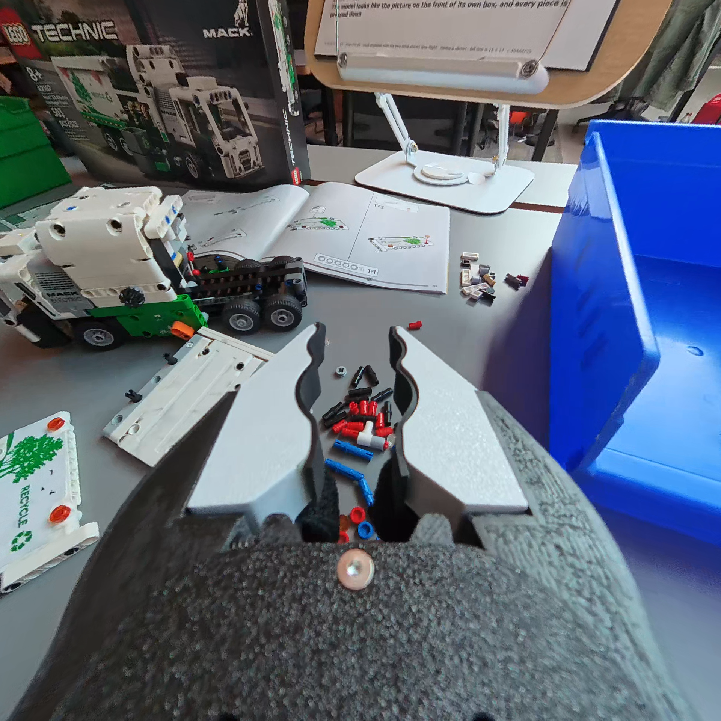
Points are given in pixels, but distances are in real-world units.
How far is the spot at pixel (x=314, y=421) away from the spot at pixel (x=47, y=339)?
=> 26.5 centimetres or so.
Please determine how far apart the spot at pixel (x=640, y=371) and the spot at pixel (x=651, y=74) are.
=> roughly 389.6 centimetres
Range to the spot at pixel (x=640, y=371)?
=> I'd say 9.4 centimetres.
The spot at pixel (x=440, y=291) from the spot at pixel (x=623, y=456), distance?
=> Close to 18.6 centimetres.
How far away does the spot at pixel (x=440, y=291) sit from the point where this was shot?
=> It's 27.5 centimetres away.
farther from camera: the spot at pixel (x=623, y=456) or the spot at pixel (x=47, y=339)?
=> The spot at pixel (x=47, y=339), I'd say.
